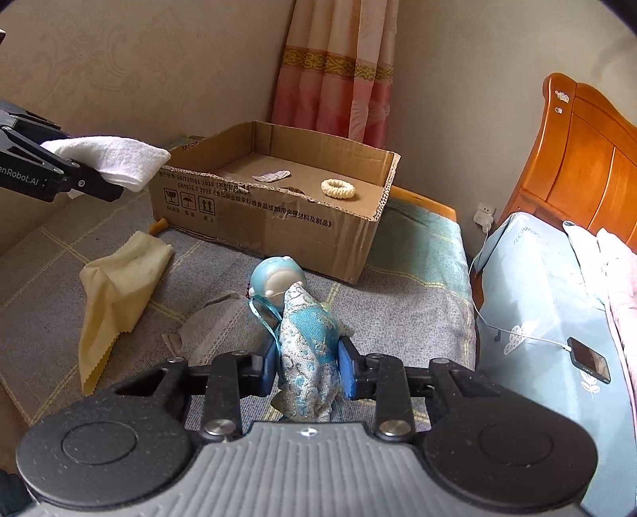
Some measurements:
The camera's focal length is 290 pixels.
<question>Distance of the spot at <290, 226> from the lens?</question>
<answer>Close to 265 millimeters.</answer>
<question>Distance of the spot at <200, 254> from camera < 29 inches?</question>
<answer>yep</answer>
